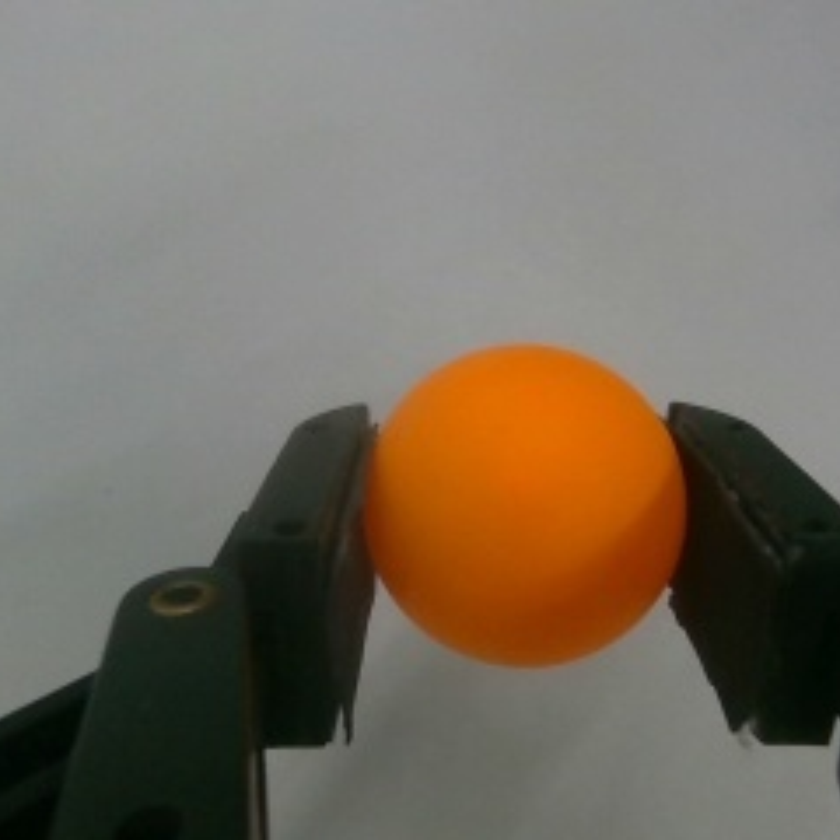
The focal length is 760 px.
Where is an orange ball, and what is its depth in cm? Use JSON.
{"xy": [523, 509], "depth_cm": 7.0}
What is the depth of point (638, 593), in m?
0.080
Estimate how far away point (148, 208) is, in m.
0.197
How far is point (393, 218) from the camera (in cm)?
21.5
